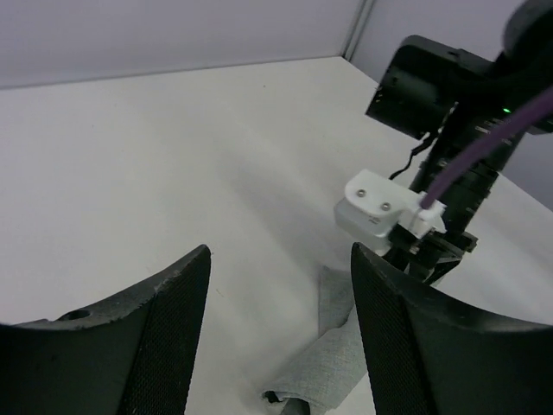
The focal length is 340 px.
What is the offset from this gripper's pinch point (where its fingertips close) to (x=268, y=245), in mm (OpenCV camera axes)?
(-13, 22, 236)

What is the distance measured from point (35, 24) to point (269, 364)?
0.496 meters

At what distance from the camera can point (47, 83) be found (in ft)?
1.575

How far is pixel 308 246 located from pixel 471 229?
266mm

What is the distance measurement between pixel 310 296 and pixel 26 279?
0.263m

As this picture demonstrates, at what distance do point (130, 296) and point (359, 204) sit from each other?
0.155 m

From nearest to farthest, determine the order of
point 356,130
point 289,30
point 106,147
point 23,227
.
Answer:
point 23,227 < point 106,147 < point 356,130 < point 289,30

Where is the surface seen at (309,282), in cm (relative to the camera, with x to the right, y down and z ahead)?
(3.1, 7.9, 36.5)

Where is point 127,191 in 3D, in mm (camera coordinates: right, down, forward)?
(-177, -20, 387)

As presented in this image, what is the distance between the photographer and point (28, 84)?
1.530ft

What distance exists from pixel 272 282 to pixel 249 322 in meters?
0.051

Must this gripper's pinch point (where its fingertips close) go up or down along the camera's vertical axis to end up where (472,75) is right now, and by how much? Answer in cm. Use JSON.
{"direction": "up", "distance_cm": 11.5}

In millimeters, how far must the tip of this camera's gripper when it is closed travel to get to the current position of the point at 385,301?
60

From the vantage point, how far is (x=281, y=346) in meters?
0.311

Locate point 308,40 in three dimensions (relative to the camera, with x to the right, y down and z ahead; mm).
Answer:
(59, -369, 737)

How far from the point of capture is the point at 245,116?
0.548m

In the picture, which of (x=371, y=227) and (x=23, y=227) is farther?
(x=23, y=227)

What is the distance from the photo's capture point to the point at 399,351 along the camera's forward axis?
0.291 feet

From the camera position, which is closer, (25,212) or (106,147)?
(25,212)

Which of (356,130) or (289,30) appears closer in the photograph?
(356,130)

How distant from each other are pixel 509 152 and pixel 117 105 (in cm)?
48.2

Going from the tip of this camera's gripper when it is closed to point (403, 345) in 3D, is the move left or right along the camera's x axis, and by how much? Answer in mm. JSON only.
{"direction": "right", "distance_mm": 33}

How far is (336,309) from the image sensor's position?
35.1 centimetres

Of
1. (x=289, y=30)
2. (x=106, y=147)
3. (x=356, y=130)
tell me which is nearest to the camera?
(x=106, y=147)

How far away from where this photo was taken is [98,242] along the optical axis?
0.336 meters

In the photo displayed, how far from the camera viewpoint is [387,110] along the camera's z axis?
27.6 centimetres

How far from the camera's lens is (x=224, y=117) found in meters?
0.531
